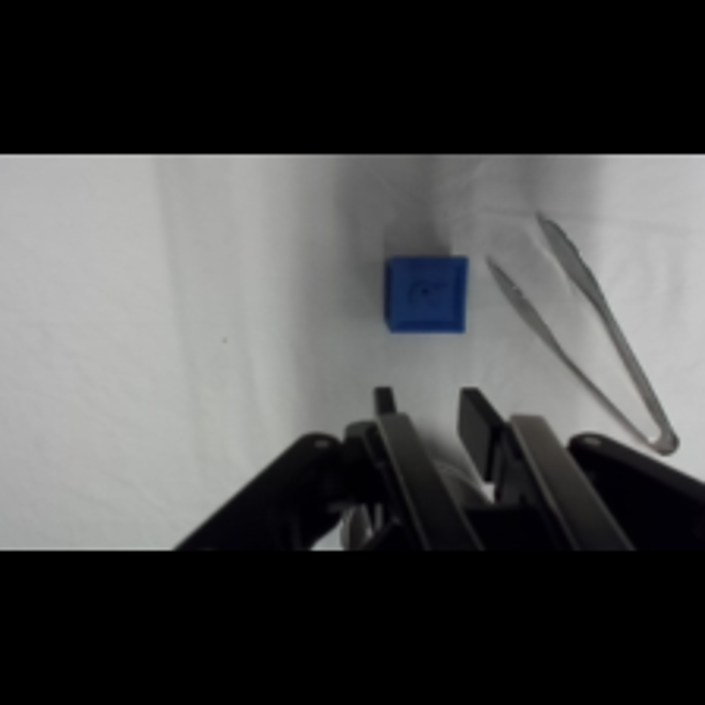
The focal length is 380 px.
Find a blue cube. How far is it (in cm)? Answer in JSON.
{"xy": [426, 294], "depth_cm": 28.2}
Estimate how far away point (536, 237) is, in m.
0.318
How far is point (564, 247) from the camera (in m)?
0.319
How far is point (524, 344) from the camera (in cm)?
33.6
